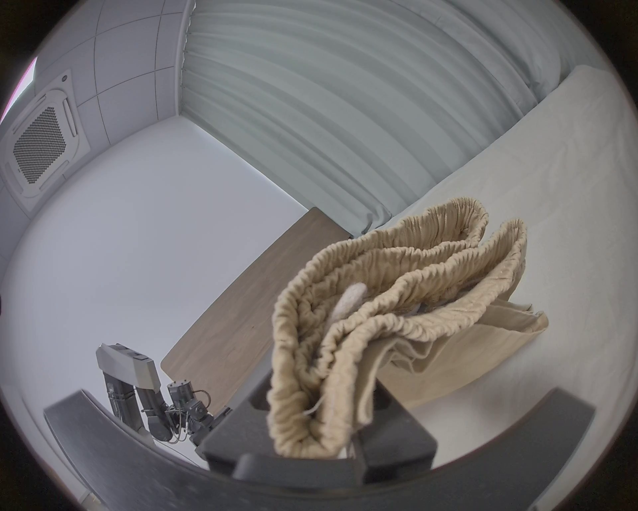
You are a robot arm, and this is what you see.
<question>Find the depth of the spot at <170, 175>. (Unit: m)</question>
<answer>Depth: 1.058 m.</answer>
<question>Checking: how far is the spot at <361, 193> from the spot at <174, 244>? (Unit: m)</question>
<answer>Roughly 1.296 m in a straight line.</answer>
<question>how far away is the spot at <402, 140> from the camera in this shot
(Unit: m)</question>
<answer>0.773 m, roughly.</answer>
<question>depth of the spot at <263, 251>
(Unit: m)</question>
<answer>Roughly 1.147 m.</answer>
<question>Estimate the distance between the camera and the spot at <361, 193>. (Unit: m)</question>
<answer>1.137 m or so.</answer>
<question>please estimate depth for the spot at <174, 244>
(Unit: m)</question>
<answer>I'd say 0.916 m.</answer>
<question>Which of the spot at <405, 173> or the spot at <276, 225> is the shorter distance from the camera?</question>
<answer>Closer: the spot at <405, 173></answer>
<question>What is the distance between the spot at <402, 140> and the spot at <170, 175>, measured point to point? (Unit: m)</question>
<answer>Roughly 1.688 m in a straight line.</answer>
